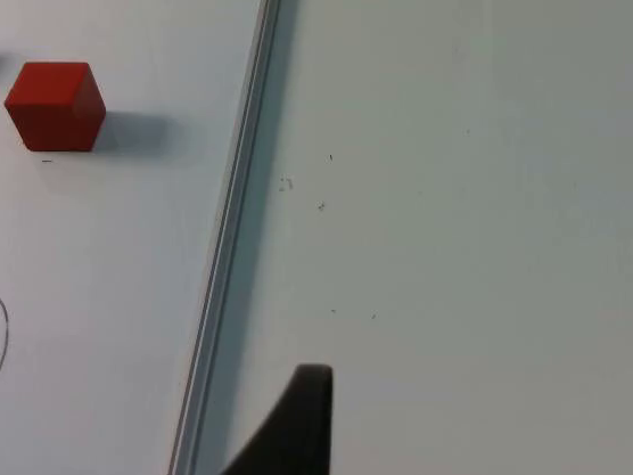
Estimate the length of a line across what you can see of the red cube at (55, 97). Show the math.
Real size ≈ 6.6 cm
Edge pixels: (55, 63), (55, 150)
Size in pixels = 150 − 63 = 87 px
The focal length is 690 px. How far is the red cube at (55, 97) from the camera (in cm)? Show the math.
Distance from the camera = focal length × real size ÷ size in pixels = 690 × 6.6 ÷ 87 = 52.3 cm
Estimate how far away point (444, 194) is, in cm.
51.7
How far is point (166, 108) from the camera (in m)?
0.578
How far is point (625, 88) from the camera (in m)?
0.586
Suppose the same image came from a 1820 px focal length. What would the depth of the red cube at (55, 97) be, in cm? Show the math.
Distance from the camera = focal length × real size ÷ size in pixels = 1820 × 6.6 ÷ 87 = 138.1 cm
